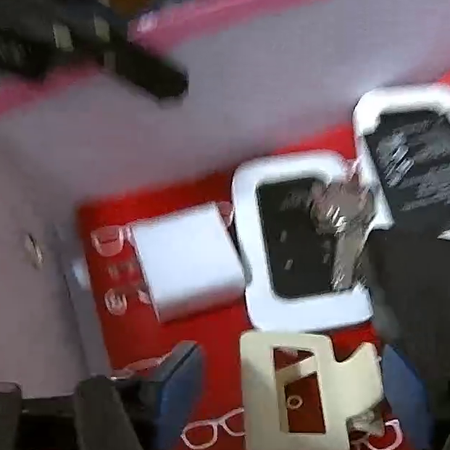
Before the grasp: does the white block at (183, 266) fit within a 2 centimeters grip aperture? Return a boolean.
false
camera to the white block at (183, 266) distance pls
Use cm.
23.8 centimeters
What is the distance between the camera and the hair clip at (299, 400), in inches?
7.8 inches
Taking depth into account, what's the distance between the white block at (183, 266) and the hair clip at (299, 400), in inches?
3.2 inches
